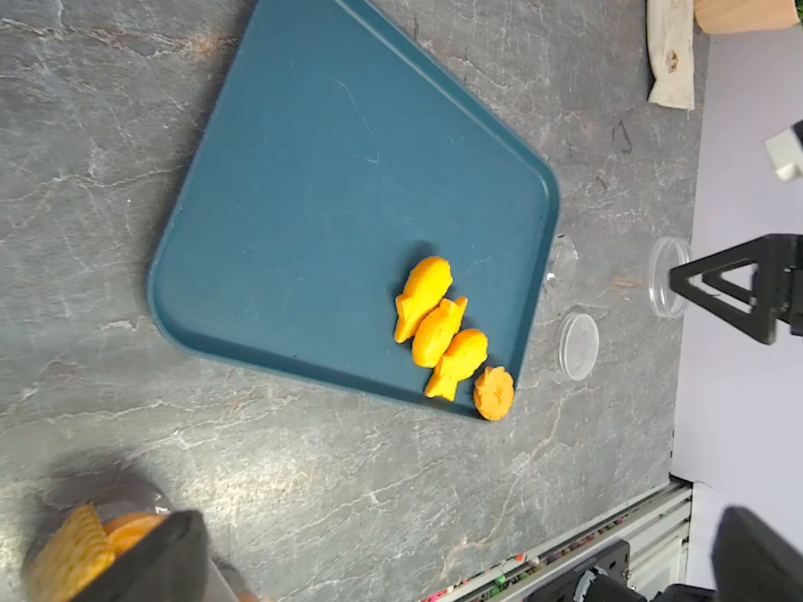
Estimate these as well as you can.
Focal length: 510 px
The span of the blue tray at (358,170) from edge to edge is 22.0 centimeters.
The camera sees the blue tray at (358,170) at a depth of 33.2 centimeters.
